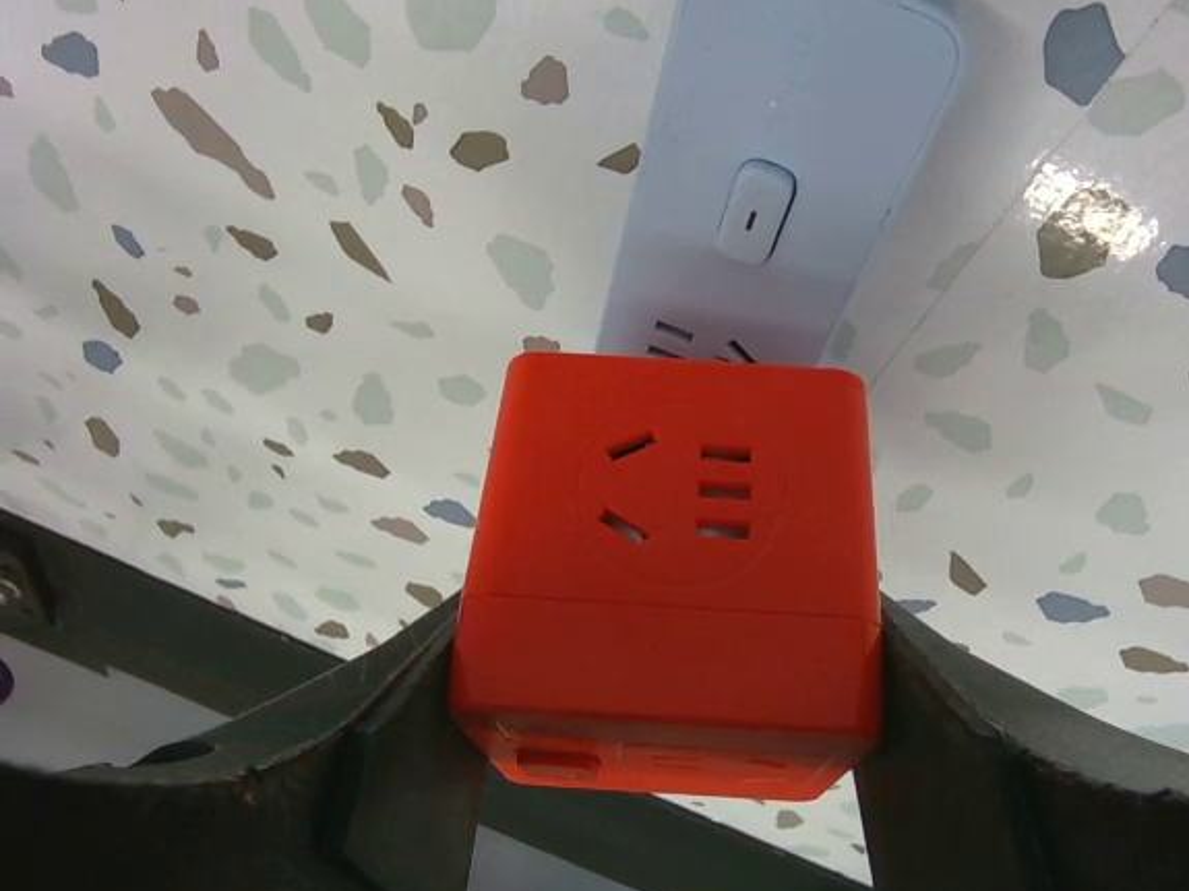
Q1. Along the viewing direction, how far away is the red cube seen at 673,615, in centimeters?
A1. 11.3 centimeters.

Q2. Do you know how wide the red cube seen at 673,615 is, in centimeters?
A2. 5.8 centimeters.

